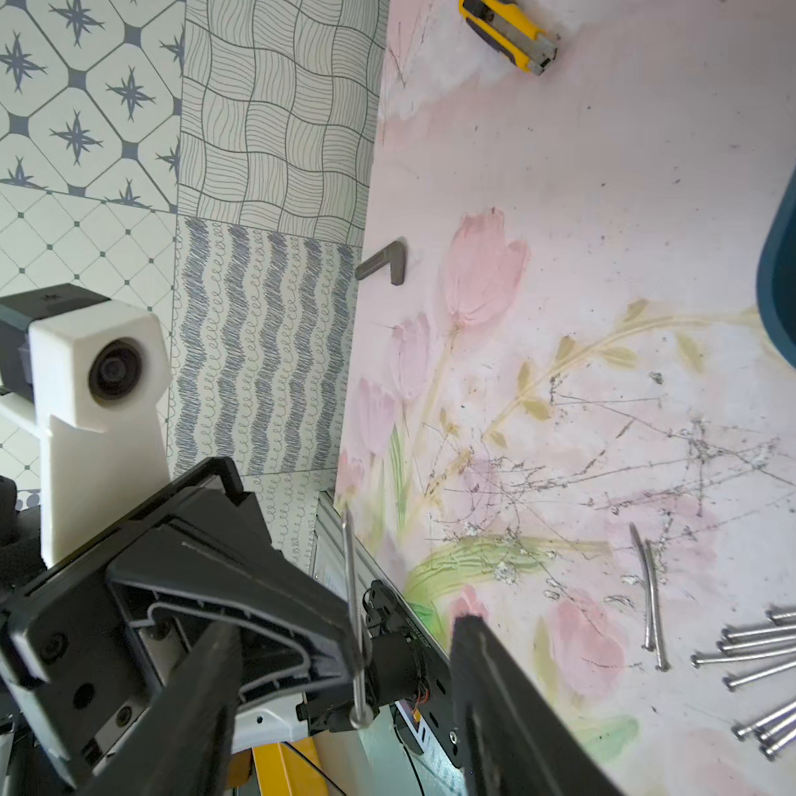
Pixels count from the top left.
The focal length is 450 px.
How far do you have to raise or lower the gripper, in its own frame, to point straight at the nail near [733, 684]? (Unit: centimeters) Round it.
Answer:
Shift 16 centimeters down.
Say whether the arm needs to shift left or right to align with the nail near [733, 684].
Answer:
Right.
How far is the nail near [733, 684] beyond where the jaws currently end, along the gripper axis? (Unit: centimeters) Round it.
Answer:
Around 10 centimeters forward.
